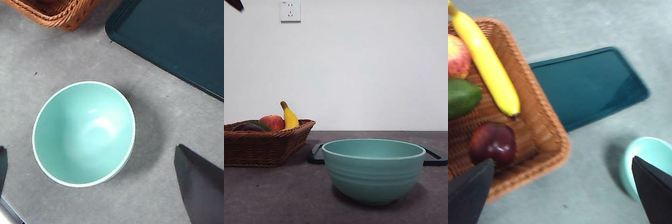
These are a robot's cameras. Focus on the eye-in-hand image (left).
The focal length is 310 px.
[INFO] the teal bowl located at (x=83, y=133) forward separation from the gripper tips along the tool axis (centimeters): 23.4
